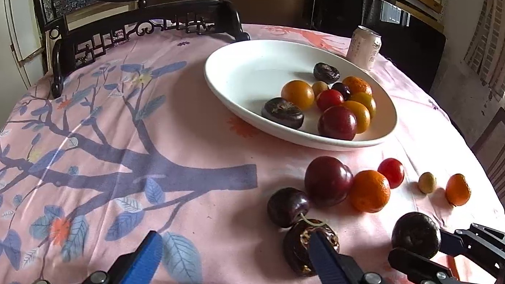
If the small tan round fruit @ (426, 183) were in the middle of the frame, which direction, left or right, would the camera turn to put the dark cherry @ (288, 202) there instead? left
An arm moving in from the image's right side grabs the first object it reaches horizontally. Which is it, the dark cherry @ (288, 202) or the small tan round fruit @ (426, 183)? the small tan round fruit
